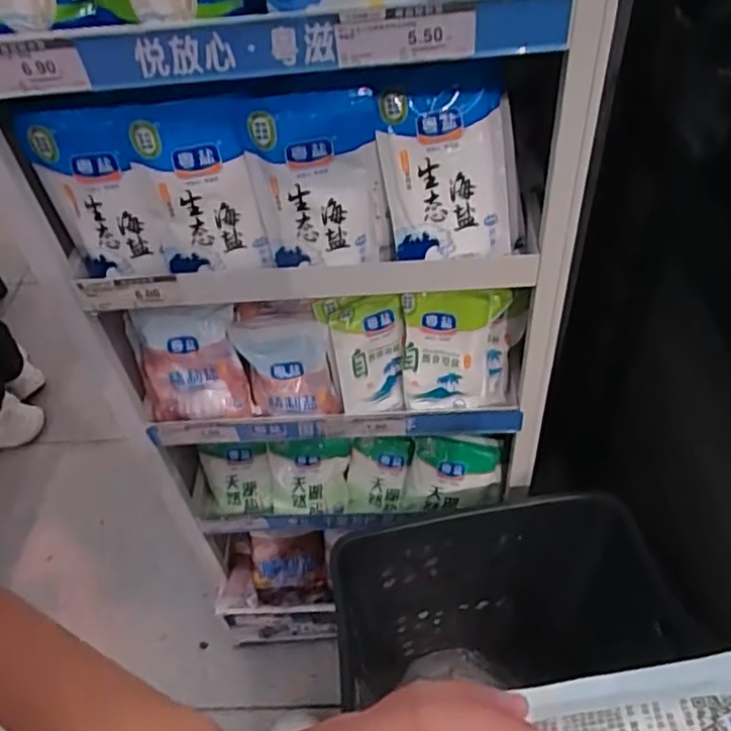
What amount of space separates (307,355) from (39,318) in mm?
1374

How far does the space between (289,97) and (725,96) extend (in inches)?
17.73

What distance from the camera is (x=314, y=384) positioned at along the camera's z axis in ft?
2.64

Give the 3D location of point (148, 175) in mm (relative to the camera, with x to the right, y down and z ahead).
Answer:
(-191, -168, 602)

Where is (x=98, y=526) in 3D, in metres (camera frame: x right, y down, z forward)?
(-0.548, 0.331, 1.400)

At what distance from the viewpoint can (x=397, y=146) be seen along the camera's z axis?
0.61 metres

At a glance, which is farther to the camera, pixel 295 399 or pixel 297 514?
pixel 297 514

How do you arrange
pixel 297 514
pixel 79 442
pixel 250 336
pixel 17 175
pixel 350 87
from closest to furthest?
pixel 350 87
pixel 17 175
pixel 250 336
pixel 297 514
pixel 79 442

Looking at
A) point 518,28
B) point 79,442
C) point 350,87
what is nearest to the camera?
point 518,28

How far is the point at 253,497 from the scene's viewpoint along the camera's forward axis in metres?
1.02

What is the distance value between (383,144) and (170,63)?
0.622 feet

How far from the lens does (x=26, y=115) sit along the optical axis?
56.4cm

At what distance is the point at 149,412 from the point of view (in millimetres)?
830

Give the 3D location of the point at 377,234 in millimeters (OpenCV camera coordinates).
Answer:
(12, -130, 676)

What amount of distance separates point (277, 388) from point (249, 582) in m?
0.46

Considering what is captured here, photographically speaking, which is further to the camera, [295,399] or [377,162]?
[295,399]

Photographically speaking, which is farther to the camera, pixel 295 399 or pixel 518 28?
pixel 295 399

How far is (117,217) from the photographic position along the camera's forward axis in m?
0.63

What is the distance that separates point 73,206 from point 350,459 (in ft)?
1.75

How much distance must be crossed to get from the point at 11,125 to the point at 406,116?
0.34 m

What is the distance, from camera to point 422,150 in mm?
619

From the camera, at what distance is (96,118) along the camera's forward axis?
587mm

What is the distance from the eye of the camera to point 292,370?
801mm
